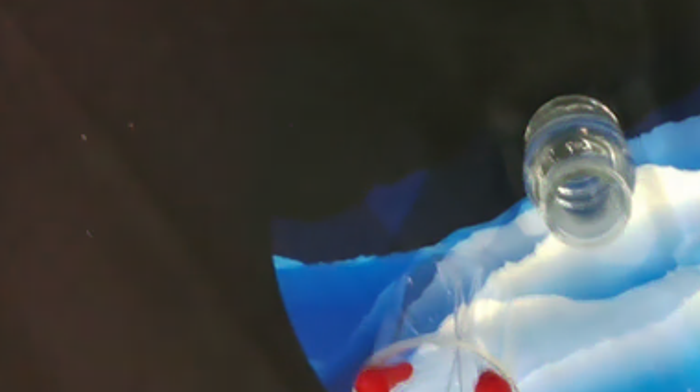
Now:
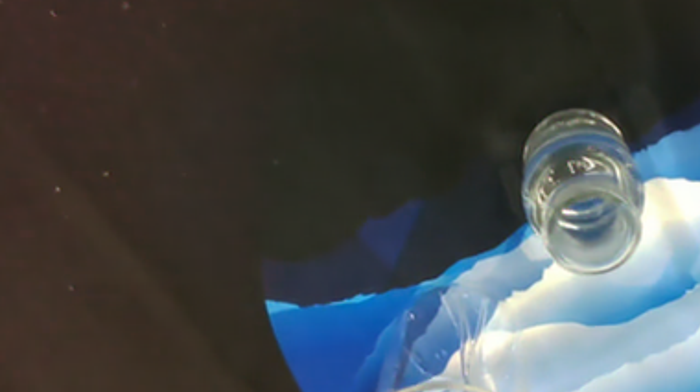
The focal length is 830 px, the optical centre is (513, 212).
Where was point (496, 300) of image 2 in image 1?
[489, 270]
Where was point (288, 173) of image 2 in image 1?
[304, 138]
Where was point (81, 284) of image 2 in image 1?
[100, 229]
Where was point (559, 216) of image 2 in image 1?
[555, 192]
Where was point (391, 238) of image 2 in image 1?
[396, 205]
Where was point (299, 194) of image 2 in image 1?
[313, 158]
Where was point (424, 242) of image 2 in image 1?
[426, 211]
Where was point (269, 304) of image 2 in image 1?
[277, 260]
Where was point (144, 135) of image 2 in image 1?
[172, 92]
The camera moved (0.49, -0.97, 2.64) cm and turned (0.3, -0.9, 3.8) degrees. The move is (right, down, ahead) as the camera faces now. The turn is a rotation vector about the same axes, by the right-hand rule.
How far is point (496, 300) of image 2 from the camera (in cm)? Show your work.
Same point in image 1: (489, 270)
Lens distortion: small
With the camera's turn undone = (489, 270) rotated by (-0.3, 0.9, -3.8) degrees = (506, 275)
Disparity in y = 275 - 300 = -25 px
Pixels from centre = 275 - 212 = 63 px
Depth = (focal length * move down - pixels from centre * move ahead) / disparity = (830 * (-0.97) - 63 * 2.64) / (-25) = (-805.1 - 166.32) / (-25) = -971.42 / (-25) = 38.9 cm
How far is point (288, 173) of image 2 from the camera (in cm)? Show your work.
Same point in image 1: (304, 138)
Lens distortion: small
With the camera's turn undone = (304, 138) rotated by (-0.3, 0.9, -3.8) degrees = (314, 156)
Disparity in x = 314 - 288 = 26 px
Pixels from centre = 314 - 513 = -199 px
Depth = (focal length * move right - pixels from centre * move ahead) / disparity = (830 * 0.49 - (-199) * 2.64) / 26 = (406.7 - (-525.36)) / 26 = 932.06 / 26 = 35.8 cm
